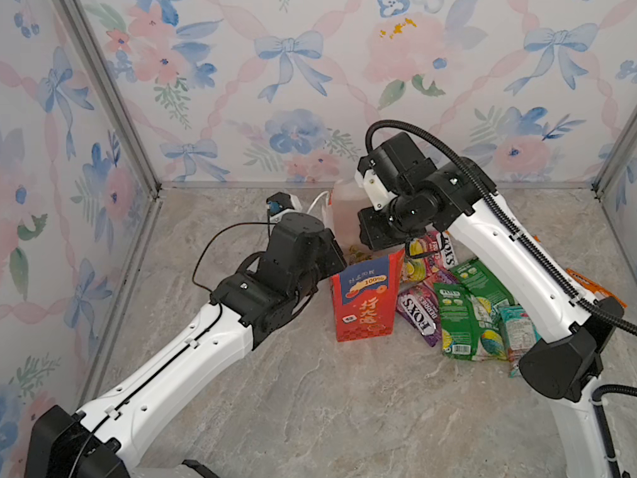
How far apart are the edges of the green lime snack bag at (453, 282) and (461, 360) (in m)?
0.163
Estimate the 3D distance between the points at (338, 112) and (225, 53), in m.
0.280
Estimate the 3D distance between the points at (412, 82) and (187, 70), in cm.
49.0
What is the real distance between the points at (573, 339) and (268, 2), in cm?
80.1
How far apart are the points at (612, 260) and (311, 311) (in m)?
0.700
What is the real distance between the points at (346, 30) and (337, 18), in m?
0.029
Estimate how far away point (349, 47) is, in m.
0.986
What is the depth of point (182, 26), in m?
0.943
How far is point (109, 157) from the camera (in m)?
1.073
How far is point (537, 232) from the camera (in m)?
1.137
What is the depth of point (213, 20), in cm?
93.5
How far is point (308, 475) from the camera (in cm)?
80.0
